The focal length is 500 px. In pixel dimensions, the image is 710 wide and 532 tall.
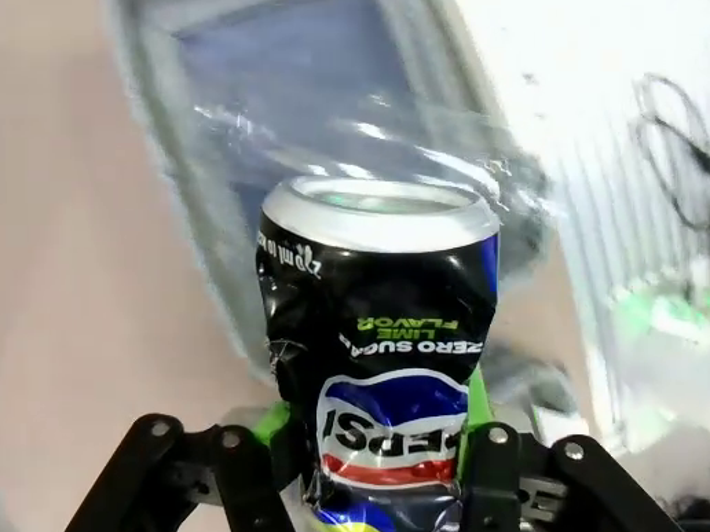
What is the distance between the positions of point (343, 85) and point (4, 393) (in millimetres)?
397

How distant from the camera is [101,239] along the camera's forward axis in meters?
0.359

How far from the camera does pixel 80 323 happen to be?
364mm

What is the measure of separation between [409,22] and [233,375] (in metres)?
0.315

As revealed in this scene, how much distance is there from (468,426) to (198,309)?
0.302 metres

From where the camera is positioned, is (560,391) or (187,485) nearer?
(187,485)

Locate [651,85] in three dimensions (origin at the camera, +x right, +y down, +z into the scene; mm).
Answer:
(399, -241, 559)

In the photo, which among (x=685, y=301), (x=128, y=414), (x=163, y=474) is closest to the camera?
(x=163, y=474)

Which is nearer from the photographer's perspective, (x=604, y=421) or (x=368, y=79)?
(x=368, y=79)

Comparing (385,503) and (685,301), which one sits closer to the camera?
(385,503)

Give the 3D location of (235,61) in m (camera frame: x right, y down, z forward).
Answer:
(-0.091, -0.156, 0.351)

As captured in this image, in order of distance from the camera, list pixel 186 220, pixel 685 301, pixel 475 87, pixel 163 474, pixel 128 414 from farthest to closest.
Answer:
pixel 685 301 > pixel 128 414 > pixel 475 87 > pixel 186 220 > pixel 163 474

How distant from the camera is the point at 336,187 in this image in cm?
12.0

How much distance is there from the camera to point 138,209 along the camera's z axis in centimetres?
36.1

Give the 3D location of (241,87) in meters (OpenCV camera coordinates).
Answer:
(-0.086, -0.135, 0.355)

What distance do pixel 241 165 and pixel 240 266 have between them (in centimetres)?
7.6

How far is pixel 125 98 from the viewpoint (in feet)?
1.138

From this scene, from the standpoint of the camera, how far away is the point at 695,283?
0.564m

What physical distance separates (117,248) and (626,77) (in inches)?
24.38

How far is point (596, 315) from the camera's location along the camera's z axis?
1.898 feet

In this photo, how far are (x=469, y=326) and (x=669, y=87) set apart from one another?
669 millimetres

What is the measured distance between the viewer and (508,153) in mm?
321

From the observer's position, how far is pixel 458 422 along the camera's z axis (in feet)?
0.368
